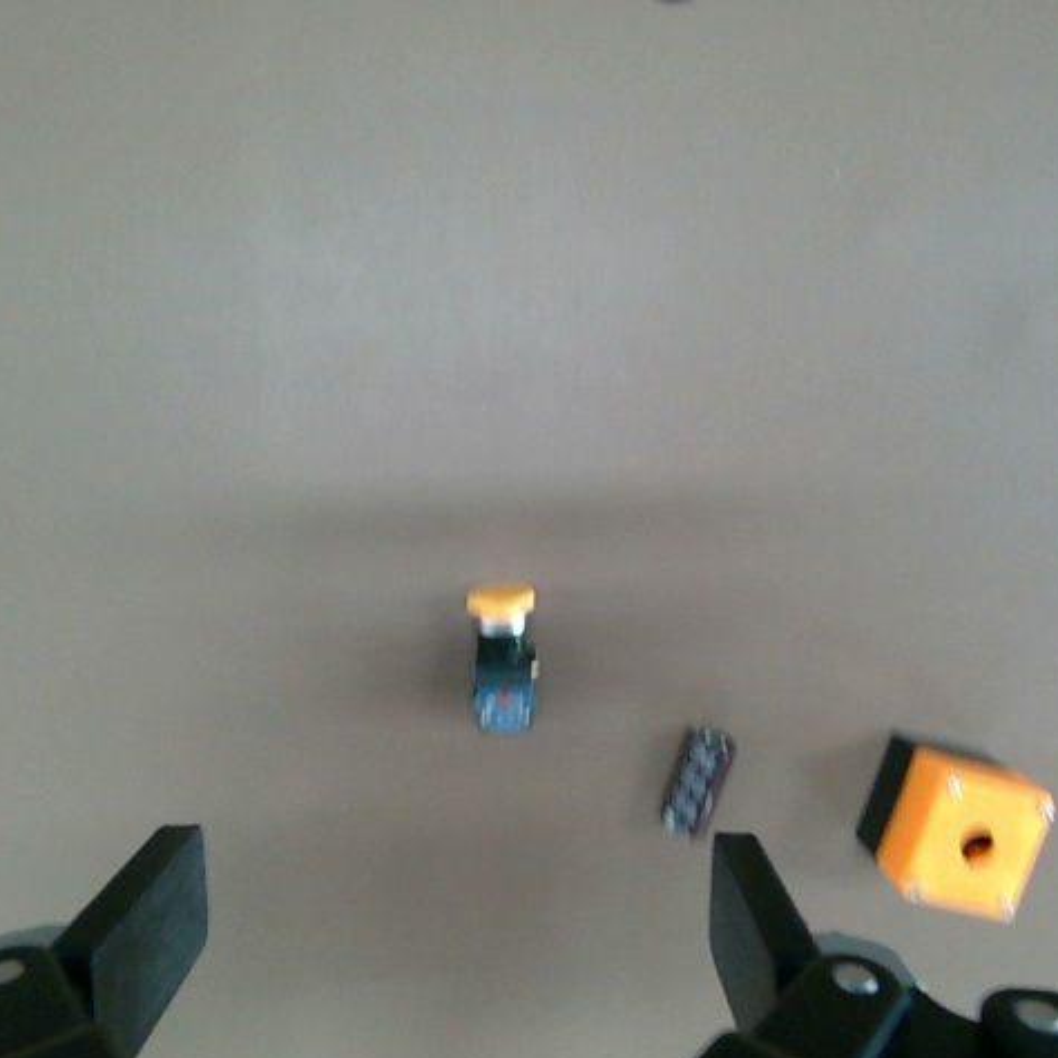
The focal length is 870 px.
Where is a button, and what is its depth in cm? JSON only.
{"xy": [503, 659], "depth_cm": 49.7}
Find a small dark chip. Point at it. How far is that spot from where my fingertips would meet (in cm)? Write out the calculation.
Where the fingertips would meet: at (466, 853), depth ~ 16.4 cm
Small dark chip: at (697, 782), depth ~ 51.9 cm
Ahead = object depth - fingertip depth = 51.9 - 16.4 = 35.5 cm
Right of the fingertips ~ 11.6 cm
Down from the fingertips ~ 8.7 cm
Straight-line distance = sqrt(ahead**2 + right**2 + down**2) = sqrt(35.5**2 + 11.6**2 + 8.7**2) = 38.3 cm
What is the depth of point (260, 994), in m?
0.550
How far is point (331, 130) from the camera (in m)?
0.463
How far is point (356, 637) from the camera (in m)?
0.513
